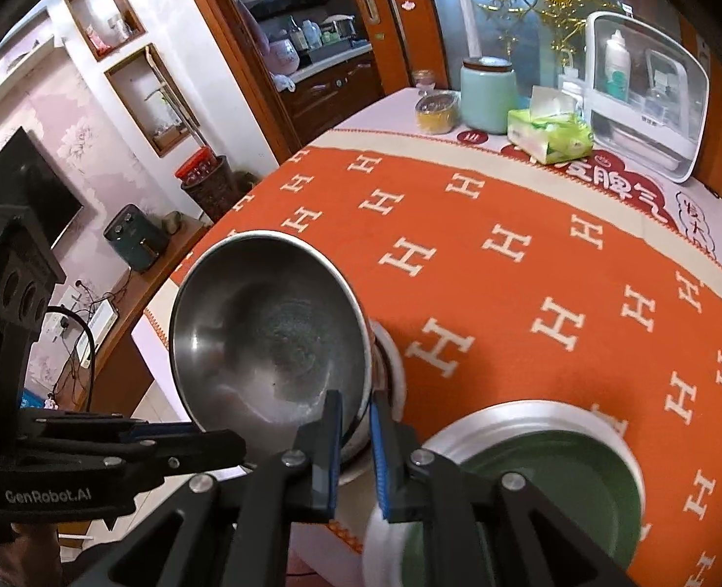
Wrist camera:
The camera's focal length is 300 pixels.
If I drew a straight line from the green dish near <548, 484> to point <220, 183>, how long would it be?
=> roughly 1476 millimetres
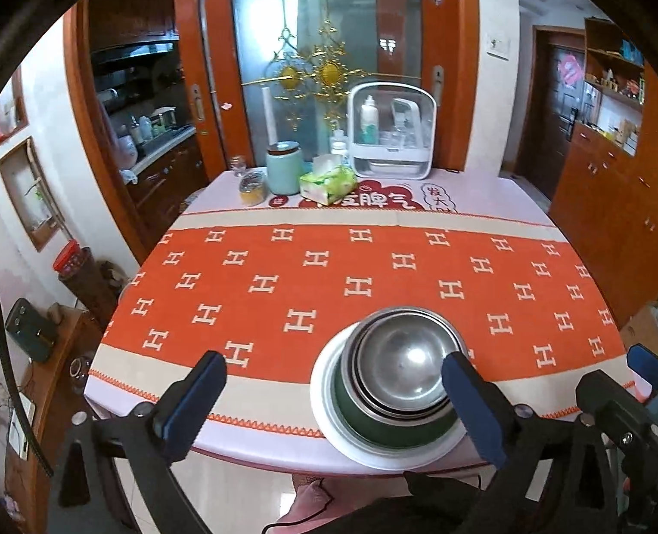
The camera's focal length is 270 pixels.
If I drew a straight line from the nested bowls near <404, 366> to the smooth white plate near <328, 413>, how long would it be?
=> roughly 113 millimetres
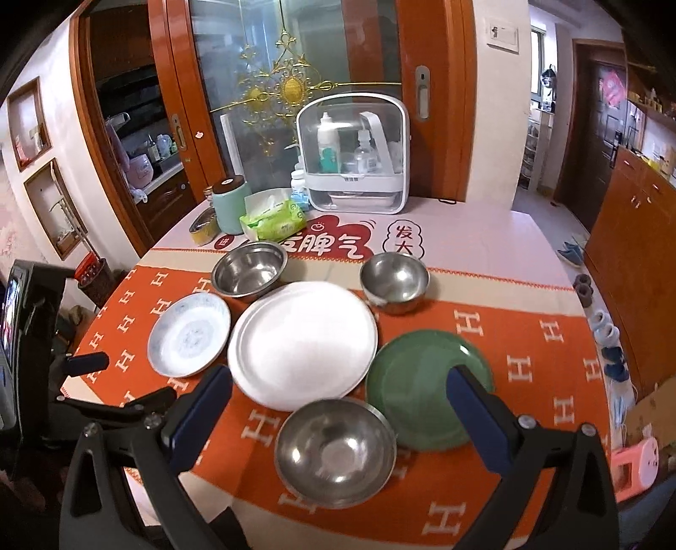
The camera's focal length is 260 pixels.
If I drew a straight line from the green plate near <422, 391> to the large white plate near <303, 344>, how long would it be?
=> roughly 189 millimetres
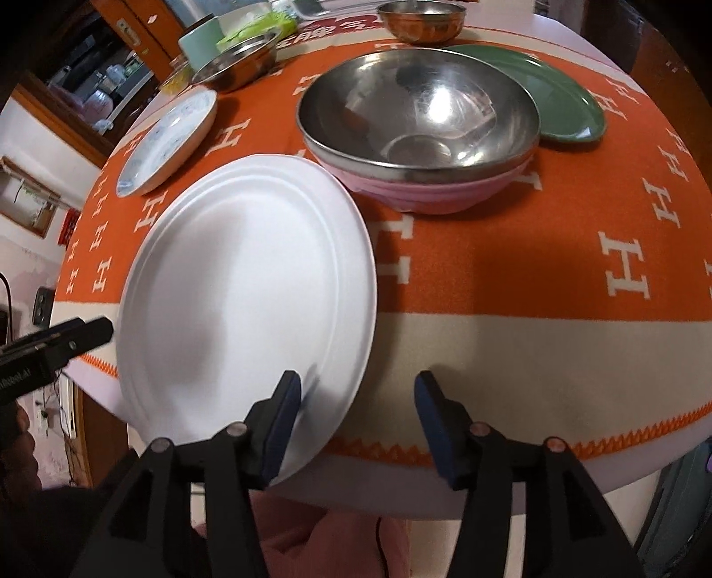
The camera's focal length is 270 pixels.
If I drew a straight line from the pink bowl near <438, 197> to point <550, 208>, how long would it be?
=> roughly 98 millimetres
